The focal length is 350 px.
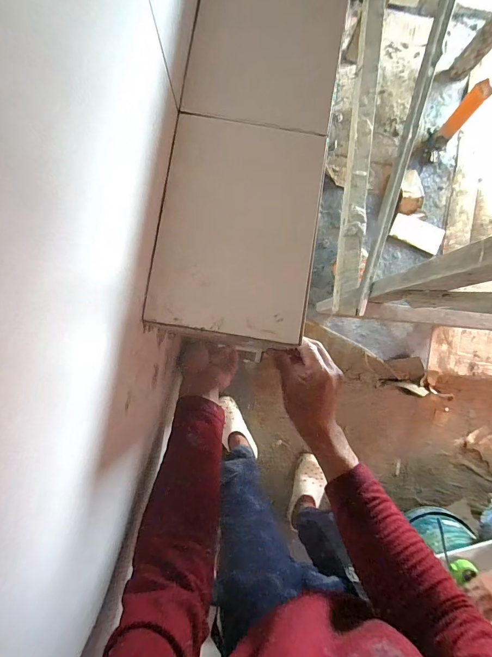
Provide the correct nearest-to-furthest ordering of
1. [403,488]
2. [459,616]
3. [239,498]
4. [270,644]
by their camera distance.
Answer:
[270,644] < [459,616] < [239,498] < [403,488]

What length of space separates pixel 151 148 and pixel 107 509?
297mm

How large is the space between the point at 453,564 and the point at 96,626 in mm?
931

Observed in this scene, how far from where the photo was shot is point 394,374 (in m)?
1.243

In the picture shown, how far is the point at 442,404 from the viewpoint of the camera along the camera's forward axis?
1.253 metres

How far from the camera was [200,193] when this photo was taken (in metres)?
0.321

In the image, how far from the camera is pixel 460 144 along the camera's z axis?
1.325m

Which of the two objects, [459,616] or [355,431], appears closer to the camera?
[459,616]

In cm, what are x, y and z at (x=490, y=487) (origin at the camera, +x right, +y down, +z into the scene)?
(86.2, 55.9, 122.2)

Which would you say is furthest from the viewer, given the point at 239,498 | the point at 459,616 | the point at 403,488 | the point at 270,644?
the point at 403,488

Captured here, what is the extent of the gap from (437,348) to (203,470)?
1124mm

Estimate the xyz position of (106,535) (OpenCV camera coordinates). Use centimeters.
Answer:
(-12.2, 18.2, 30.5)

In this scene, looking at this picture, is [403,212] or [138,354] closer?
[138,354]

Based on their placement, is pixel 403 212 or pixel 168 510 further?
pixel 403 212

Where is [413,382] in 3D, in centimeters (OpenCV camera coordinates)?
(59.9, 19.4, 124.2)

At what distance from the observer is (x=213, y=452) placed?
1.474 ft

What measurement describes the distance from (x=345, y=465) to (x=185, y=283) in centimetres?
28.9

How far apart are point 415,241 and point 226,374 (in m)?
1.045

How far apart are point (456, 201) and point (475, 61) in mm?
514

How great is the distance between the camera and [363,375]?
4.111ft

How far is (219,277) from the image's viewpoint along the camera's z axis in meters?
0.316

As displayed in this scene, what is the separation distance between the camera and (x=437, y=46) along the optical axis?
56.4cm

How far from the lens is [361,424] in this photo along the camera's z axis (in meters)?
1.251
